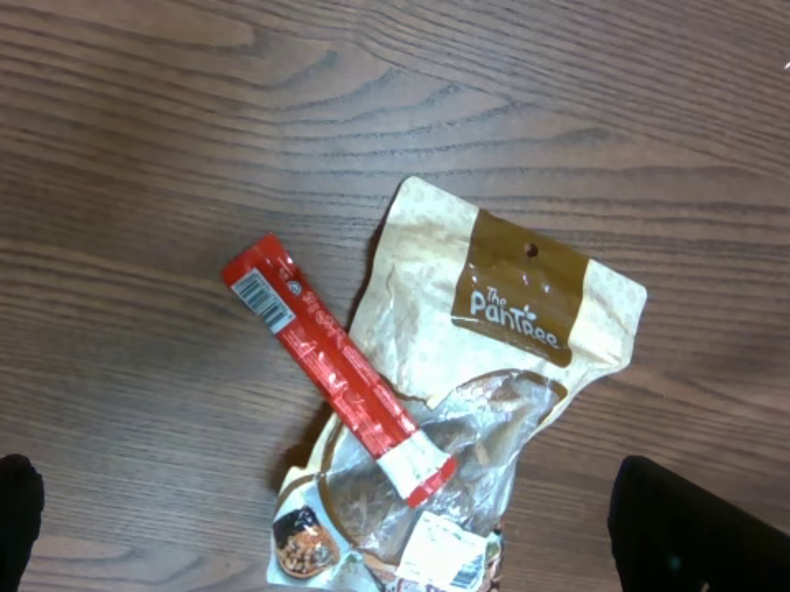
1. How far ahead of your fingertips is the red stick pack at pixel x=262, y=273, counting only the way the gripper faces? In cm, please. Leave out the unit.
17.1
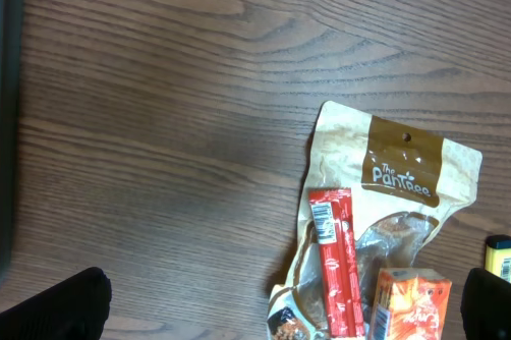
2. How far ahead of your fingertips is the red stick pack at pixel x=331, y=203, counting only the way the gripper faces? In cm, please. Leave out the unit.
15.2
